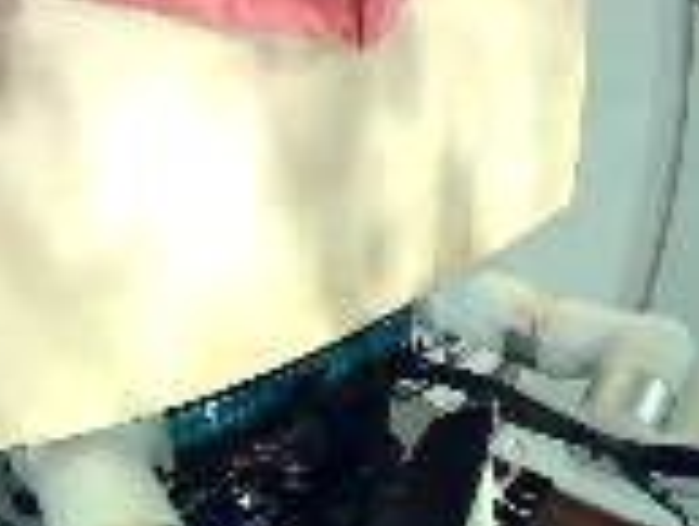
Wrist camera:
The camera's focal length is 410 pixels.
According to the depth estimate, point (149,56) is 194 millimetres from the camera.
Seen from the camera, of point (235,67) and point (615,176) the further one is point (615,176).
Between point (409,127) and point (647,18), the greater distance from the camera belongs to point (647,18).
